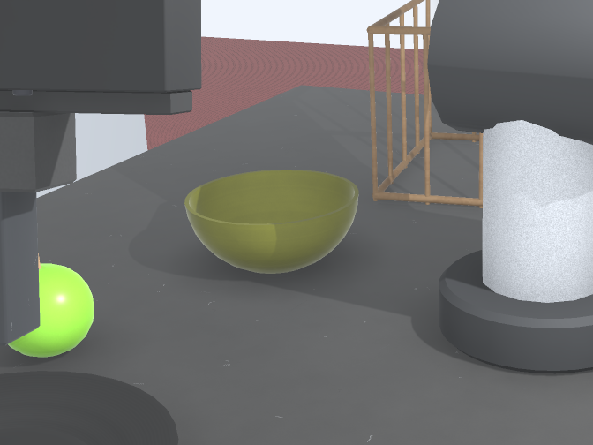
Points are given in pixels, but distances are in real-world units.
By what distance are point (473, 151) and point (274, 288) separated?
36.7cm

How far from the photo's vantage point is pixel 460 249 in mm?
821

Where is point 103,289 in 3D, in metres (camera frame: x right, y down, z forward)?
(-0.138, 0.048, 0.785)

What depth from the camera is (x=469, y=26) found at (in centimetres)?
60.1

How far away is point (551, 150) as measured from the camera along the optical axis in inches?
23.90

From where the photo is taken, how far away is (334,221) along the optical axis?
764mm

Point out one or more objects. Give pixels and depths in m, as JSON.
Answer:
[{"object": "bowl", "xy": [273, 206], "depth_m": 0.863}]

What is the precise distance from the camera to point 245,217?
0.857 metres

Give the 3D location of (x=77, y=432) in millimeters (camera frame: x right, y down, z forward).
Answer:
(-118, 112, 587)

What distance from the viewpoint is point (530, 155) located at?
0.612 meters

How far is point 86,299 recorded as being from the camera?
0.676m

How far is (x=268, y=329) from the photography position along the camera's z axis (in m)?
0.706

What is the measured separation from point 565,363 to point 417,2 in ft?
1.597
